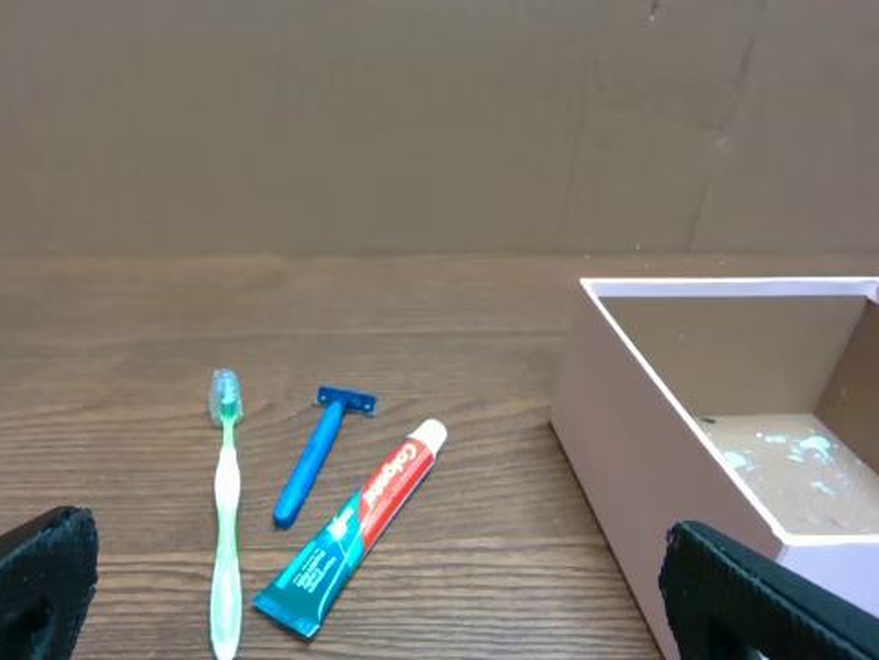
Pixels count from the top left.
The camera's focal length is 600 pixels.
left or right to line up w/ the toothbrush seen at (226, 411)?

left

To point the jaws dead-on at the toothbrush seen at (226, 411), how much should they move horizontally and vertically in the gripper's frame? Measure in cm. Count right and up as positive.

(-9.4, -13.6)

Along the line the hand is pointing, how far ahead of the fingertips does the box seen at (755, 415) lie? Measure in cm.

25.9

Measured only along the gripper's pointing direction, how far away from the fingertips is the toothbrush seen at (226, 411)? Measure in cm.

24.2

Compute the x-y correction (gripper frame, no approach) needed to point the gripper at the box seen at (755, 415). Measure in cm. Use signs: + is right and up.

(25.3, -15.0)

